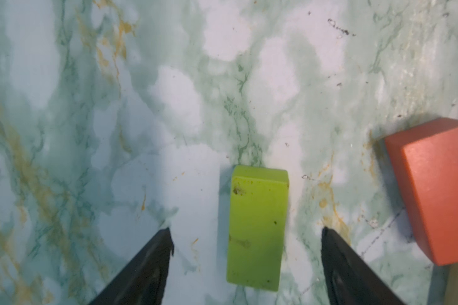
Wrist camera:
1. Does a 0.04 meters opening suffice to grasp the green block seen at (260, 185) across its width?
Yes.
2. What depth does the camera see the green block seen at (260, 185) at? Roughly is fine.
10 centimeters.
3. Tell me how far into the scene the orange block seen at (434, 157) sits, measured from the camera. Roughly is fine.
9 centimeters.
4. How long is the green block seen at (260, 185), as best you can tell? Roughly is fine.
6 centimeters.
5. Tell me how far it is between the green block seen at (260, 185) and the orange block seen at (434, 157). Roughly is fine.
8 centimeters.
